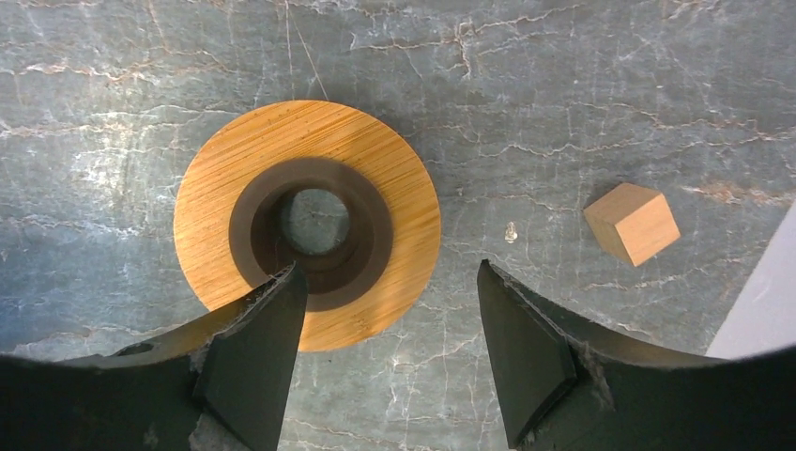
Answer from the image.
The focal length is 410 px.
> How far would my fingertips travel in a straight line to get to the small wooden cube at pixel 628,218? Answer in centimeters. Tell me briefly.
Around 10.6 cm, I'd say.
